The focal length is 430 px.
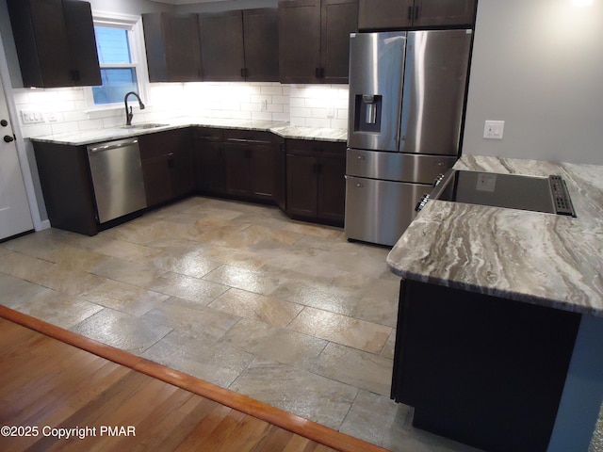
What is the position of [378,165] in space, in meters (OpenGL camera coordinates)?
(0.64, 0.50, -3.54)

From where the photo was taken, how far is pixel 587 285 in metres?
1.25

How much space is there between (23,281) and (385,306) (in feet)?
8.66

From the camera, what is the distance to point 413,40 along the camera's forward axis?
312 cm

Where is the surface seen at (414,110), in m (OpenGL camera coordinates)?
(0.86, 0.89, -3.28)

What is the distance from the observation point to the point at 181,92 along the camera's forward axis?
5.52m

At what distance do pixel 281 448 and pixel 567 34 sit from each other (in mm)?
2770

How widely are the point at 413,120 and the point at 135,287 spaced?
95.5 inches

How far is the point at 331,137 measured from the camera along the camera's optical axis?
3.99 m

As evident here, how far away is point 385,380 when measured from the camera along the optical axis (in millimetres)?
2133

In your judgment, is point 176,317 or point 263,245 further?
point 263,245

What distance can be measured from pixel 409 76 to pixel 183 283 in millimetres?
2279

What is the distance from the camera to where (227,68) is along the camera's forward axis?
4.84 m

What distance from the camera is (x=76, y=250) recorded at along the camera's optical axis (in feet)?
12.2

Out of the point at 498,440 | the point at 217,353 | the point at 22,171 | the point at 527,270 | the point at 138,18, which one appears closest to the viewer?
the point at 527,270

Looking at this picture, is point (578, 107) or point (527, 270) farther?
point (578, 107)

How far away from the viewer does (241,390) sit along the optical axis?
2080mm

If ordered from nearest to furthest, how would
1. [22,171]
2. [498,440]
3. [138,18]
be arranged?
1. [498,440]
2. [22,171]
3. [138,18]

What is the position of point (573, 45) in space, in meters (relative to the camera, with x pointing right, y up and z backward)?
(1.63, 1.08, -2.56)

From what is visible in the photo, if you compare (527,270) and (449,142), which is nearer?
(527,270)

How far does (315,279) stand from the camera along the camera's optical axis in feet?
10.5

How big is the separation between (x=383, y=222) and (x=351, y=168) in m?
0.54

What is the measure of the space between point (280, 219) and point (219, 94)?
1992 millimetres
